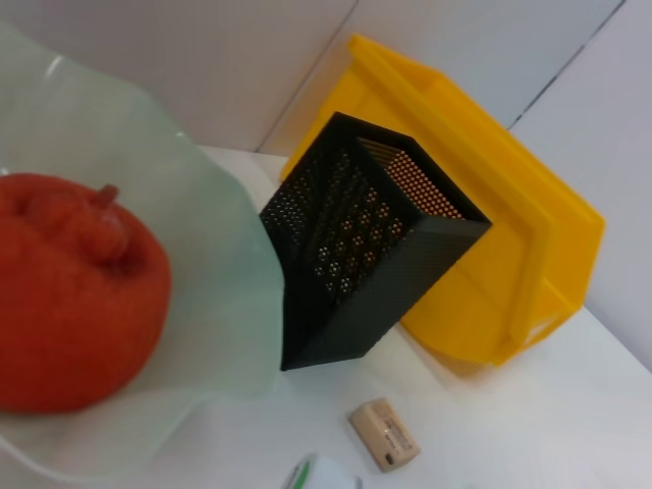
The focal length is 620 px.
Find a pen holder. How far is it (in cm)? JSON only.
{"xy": [367, 256], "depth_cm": 27.8}
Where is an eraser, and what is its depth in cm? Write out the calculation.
Position in the image: (384, 435)
Edge pixels: (363, 403), (404, 465)
Size in pixels = √((404 - 363)² + (465 - 403)²) = 74 px
Actual size ≈ 3.4 cm
Depth = focal length × actual size / size in pixels = 620 × 3.4 / 74 = 28.5 cm
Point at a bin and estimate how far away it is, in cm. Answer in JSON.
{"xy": [489, 204], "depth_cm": 36.6}
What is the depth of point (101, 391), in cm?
20.8
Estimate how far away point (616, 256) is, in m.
0.715
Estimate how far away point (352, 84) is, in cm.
42.1
